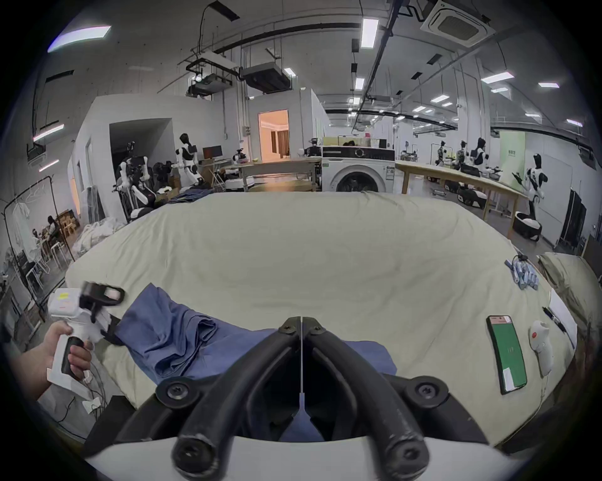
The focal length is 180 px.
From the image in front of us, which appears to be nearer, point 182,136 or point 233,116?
point 182,136

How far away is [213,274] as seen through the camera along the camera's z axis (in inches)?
14.53

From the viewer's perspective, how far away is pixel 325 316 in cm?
26.7

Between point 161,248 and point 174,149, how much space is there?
5074 millimetres

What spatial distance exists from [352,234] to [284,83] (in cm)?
646.6

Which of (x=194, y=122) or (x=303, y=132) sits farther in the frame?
(x=303, y=132)

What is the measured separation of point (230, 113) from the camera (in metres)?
4.820

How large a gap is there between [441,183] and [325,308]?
6.357 metres

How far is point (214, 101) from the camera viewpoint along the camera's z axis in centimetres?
448.0

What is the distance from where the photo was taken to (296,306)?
289 mm

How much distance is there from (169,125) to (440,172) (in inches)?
232.08

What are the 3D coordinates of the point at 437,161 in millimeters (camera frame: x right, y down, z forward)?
(4749, -2740, 4594)

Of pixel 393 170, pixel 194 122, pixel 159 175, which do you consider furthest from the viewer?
pixel 194 122

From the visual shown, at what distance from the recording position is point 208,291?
1.050 feet

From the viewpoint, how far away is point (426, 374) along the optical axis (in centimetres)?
15.2

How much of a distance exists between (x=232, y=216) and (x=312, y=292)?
1.735ft

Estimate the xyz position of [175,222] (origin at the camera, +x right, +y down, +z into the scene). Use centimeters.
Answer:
(-56.4, -8.0, 67.4)

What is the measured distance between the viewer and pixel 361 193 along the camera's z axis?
98.4cm

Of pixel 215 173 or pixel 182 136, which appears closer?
pixel 182 136

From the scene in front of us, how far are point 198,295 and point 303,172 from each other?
1.457 metres

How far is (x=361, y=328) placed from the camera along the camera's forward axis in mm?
241

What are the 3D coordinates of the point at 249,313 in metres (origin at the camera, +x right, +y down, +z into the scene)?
(-0.087, 0.123, 0.275)

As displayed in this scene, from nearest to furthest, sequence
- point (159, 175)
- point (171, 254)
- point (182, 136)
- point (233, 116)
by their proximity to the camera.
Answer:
point (171, 254), point (182, 136), point (159, 175), point (233, 116)
